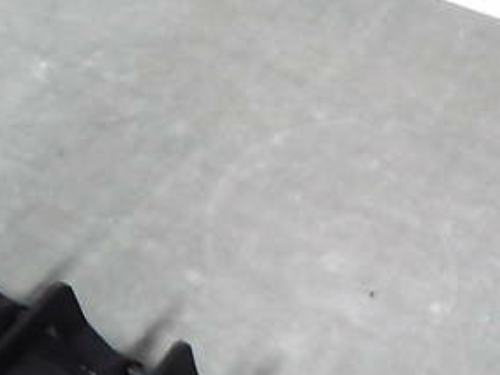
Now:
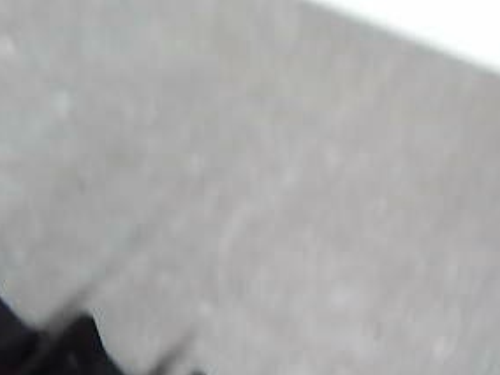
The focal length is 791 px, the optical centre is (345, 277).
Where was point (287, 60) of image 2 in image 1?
[273, 17]
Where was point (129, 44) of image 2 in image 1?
[108, 6]
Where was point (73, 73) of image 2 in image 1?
[50, 37]
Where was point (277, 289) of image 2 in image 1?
[267, 253]
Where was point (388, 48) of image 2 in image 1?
[377, 1]
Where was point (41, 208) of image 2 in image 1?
[21, 178]
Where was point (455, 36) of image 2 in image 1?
out of view
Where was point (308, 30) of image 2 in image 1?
out of view
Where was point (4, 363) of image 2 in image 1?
out of view
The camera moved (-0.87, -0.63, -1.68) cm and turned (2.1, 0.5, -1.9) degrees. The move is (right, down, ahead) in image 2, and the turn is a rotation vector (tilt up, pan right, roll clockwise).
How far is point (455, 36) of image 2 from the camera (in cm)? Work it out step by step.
Same point in image 1: out of view, so can't triangulate
Depth ~ 67.8 cm
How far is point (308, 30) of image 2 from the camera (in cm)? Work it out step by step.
Same point in image 1: out of view, so can't triangulate
Depth ~ 68.5 cm
